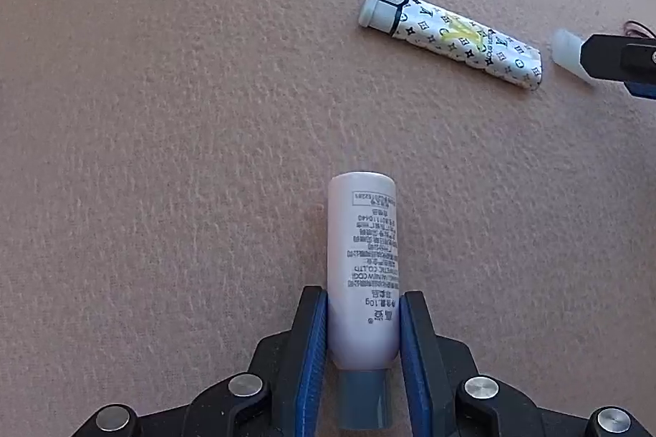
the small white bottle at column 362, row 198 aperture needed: 1.9 cm.
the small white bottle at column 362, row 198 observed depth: 12.2 cm.
